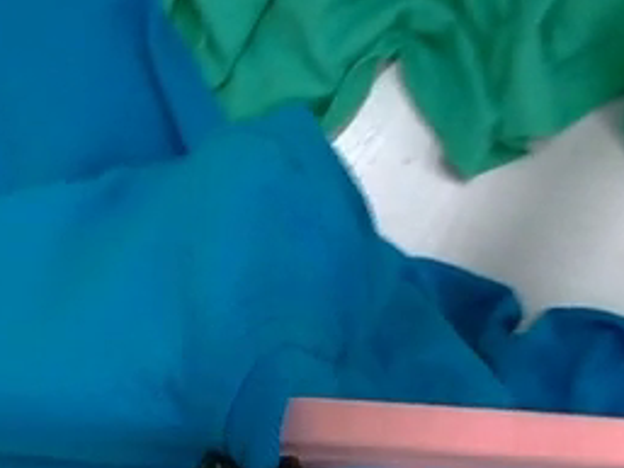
- Would you say pixel column 151, row 364 is behind pixel column 574, row 3, depth-wise, from the camera's view?
A) Yes
B) No
- B) No
- Estimate the distance that separates pixel column 574, row 3 and pixel column 6, row 381.
A) 115.5 cm
B) 56.0 cm
C) 238.4 cm
D) 27.1 cm
- D) 27.1 cm
- Please tell me whether pixel column 6, row 381 or pixel column 6, row 83 is farther from the camera.
A) pixel column 6, row 381
B) pixel column 6, row 83
- B) pixel column 6, row 83
- What's the depth of pixel column 151, row 425 in this frame?
A) 27.7 cm
B) 44.5 cm
C) 17.3 cm
- C) 17.3 cm
- Give me the depth of pixel column 338, row 61.
A) 36.6 cm
B) 59.3 cm
- A) 36.6 cm
